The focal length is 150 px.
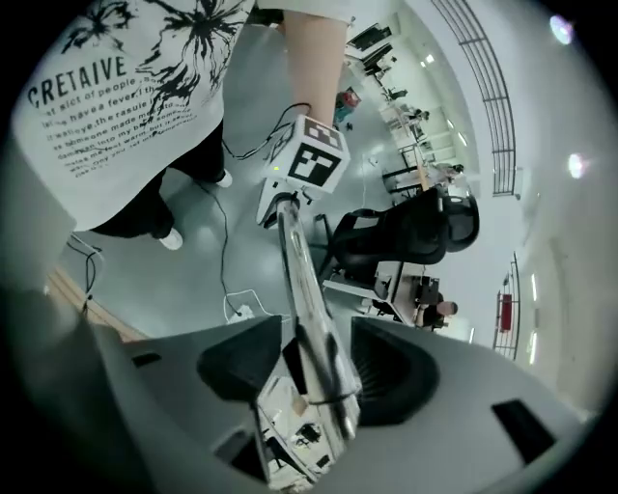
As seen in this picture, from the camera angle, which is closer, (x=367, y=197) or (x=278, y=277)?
(x=278, y=277)

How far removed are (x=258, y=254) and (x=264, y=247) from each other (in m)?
0.071

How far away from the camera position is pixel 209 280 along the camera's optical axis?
0.835 m

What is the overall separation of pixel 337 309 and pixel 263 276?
1047 millimetres

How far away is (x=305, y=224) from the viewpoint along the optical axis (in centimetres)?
137.8

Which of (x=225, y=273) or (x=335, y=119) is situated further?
(x=335, y=119)

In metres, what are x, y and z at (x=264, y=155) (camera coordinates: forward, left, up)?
(1.104, 0.438, 0.765)

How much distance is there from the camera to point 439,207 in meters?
0.545

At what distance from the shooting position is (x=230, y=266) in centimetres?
93.4

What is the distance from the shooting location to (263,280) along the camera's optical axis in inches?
42.97

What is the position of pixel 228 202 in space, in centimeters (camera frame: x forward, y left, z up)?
(93.1, 61.9, 30.4)

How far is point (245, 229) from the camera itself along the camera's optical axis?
3.329ft

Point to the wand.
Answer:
(299, 270)

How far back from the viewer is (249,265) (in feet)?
3.367

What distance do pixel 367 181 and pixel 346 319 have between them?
6.930 ft

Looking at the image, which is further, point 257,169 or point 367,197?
point 367,197

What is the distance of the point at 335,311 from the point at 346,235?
1.120 m

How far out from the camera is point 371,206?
223.5 centimetres
